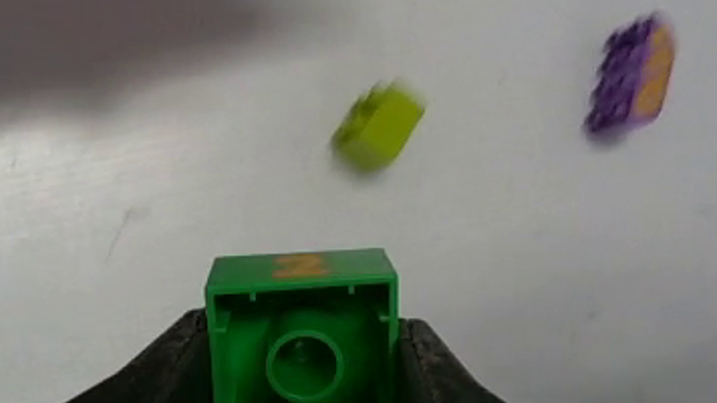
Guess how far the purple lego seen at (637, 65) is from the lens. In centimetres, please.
41.1 cm
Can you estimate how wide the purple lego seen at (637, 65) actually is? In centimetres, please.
3.8 cm
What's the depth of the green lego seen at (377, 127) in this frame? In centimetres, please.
34.8 cm
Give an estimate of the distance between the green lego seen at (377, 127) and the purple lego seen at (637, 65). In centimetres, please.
15.9 cm
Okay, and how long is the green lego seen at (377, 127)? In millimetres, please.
40 mm
